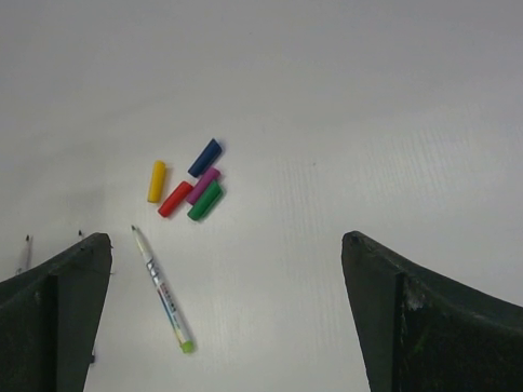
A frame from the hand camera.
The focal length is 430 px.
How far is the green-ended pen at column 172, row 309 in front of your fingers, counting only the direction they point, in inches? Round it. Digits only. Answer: 3
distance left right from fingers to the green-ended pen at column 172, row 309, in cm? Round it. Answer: left 5
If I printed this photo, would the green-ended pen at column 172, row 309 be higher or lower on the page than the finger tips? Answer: Lower.
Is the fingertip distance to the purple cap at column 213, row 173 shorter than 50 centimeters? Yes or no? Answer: Yes.
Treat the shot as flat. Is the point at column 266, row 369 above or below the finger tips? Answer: Below.
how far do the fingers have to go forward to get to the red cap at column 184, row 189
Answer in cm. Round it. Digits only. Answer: 18
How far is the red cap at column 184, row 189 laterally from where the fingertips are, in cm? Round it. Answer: left 4
